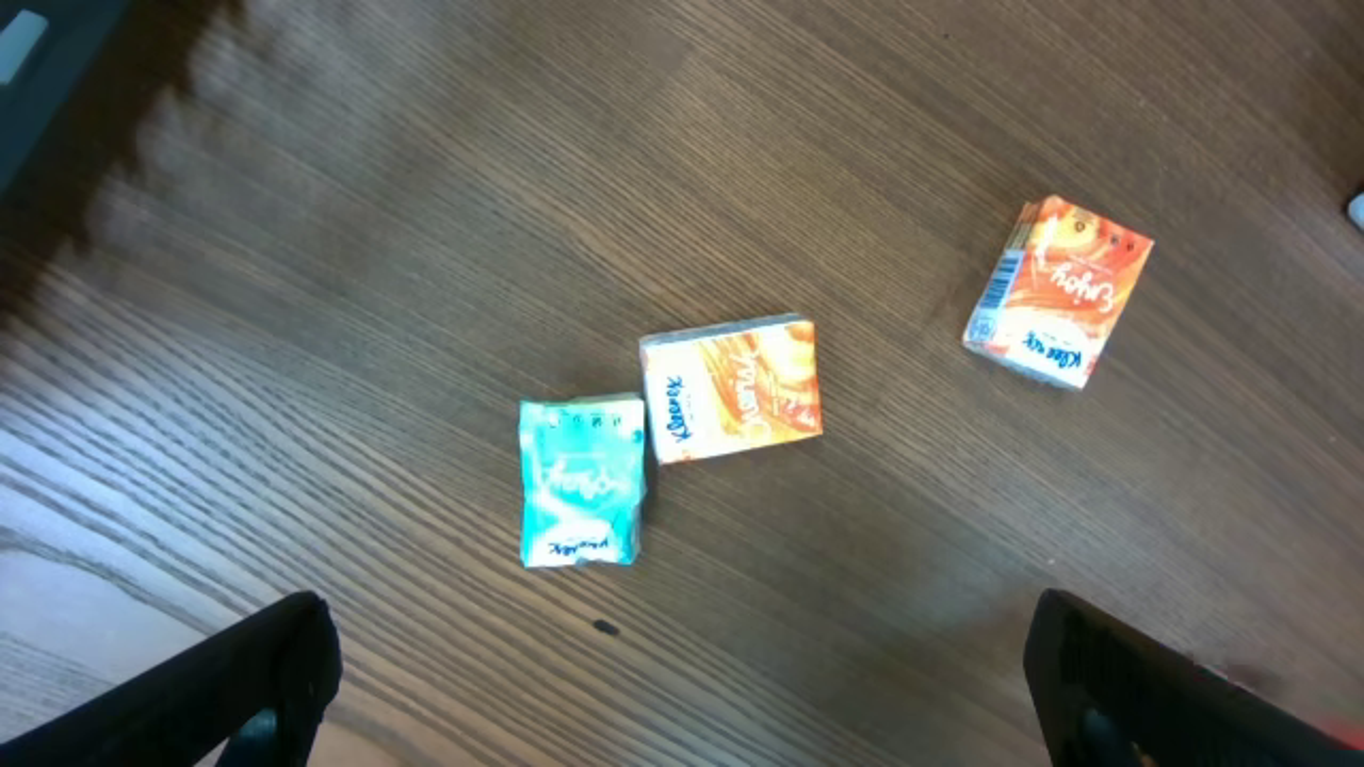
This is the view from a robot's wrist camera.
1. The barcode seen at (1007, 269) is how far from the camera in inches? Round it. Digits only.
12
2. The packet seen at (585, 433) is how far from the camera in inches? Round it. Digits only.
11
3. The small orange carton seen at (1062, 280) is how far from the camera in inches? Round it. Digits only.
12
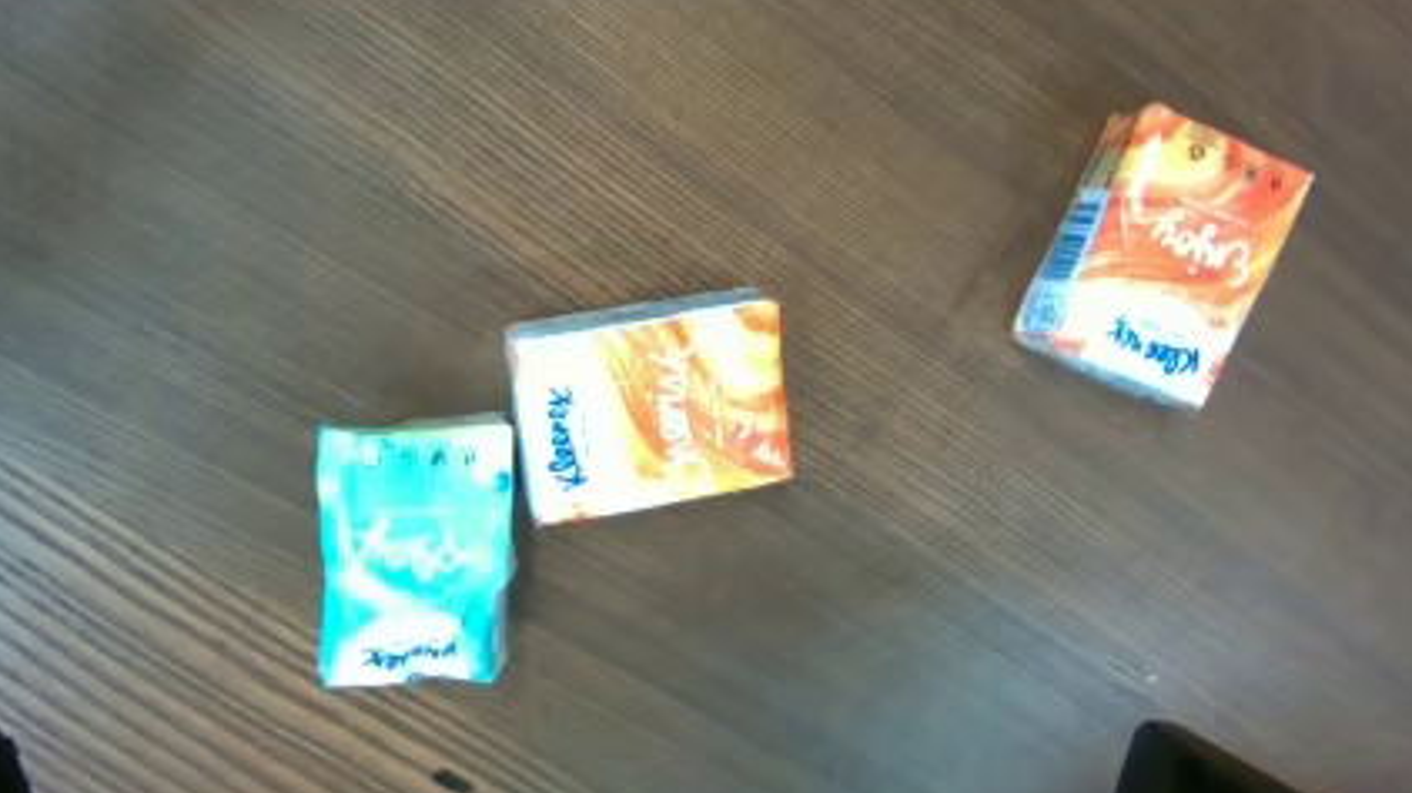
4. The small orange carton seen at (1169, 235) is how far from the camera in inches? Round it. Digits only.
12
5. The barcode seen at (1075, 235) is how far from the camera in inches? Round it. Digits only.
12
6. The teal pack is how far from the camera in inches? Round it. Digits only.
11
